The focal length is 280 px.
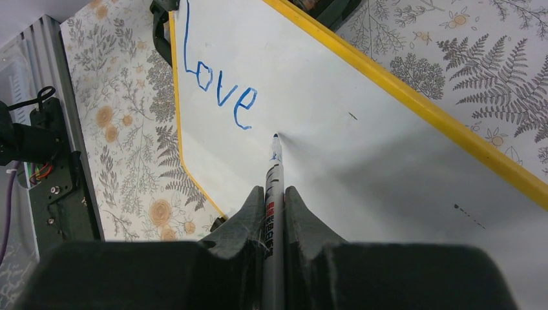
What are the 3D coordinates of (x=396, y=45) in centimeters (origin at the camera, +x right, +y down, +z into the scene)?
(15.4, -14.5, 35.7)

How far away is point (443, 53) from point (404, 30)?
0.057 meters

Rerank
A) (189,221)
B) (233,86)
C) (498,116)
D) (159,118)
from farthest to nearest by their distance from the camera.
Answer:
(159,118) → (189,221) → (498,116) → (233,86)

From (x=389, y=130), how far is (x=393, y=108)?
0.45 inches

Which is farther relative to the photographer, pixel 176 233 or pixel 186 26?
pixel 176 233

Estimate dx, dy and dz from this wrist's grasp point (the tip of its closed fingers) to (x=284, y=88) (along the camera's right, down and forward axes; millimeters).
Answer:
(5, -63, 27)

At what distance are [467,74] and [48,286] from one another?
0.403m

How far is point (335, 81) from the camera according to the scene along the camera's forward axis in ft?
0.480

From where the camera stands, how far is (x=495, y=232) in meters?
0.117

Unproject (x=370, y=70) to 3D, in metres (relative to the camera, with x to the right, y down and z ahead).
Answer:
(0.044, -0.041, 0.129)

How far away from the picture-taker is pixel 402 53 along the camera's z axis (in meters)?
0.352

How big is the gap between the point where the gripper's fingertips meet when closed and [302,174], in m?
0.055

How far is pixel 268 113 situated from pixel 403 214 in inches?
4.29

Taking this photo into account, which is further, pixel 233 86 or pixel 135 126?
pixel 135 126

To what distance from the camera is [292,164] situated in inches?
8.03

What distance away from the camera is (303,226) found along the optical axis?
0.089 metres

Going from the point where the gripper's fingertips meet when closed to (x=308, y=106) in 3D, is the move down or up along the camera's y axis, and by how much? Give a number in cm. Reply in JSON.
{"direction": "up", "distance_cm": 4.9}

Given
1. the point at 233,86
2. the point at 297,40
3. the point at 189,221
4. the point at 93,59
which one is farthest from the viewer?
the point at 93,59

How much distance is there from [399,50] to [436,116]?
0.929 feet

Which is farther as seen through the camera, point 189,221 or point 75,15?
point 75,15

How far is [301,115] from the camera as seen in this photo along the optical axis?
17.6cm

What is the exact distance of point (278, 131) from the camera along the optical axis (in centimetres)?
20.0

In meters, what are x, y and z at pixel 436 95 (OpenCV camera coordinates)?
(0.192, -0.075, 0.332)

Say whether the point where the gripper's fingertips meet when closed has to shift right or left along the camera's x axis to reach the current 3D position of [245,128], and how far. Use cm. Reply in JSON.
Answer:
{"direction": "left", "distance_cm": 2.5}

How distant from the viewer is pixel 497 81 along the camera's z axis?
0.315 meters

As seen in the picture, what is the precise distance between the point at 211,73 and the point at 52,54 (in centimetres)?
54.7

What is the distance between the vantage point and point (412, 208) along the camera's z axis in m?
0.142
